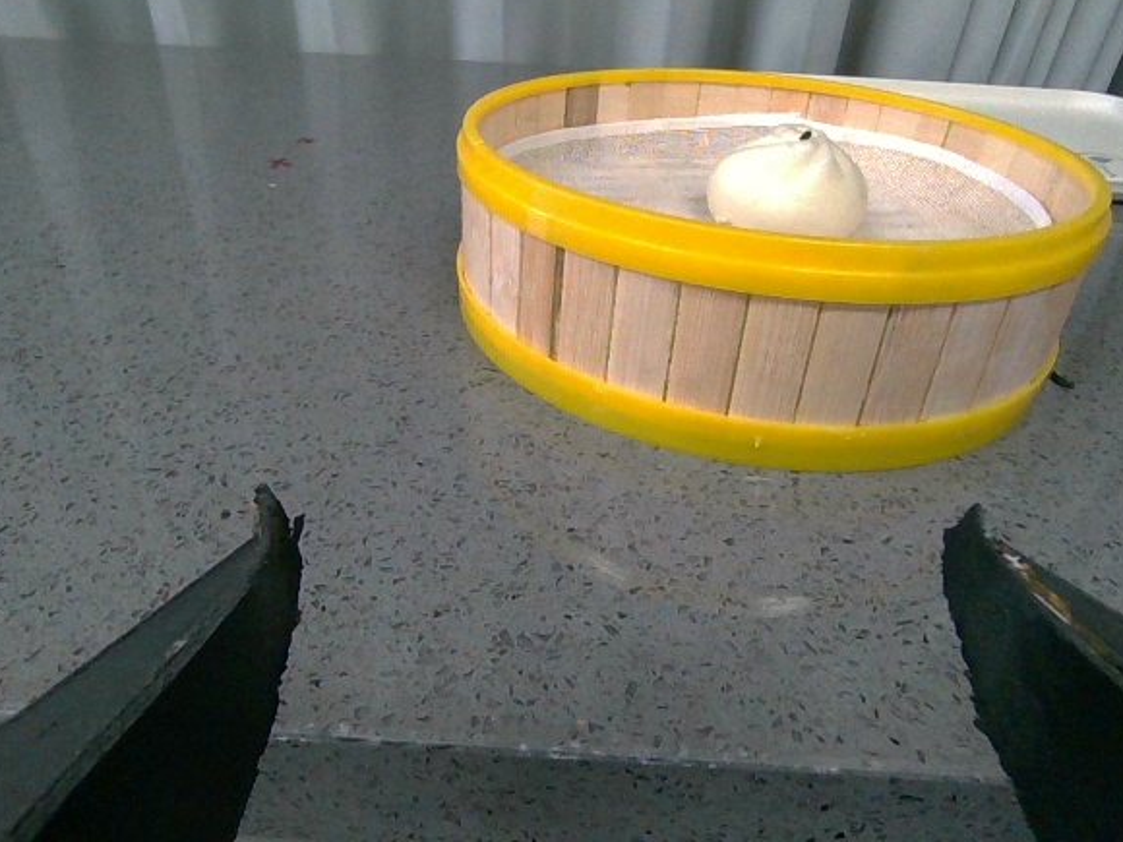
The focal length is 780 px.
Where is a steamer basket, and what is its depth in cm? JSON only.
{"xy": [707, 339], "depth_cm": 20.6}
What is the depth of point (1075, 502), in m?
0.214
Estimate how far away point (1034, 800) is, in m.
0.084
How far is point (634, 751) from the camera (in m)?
0.146
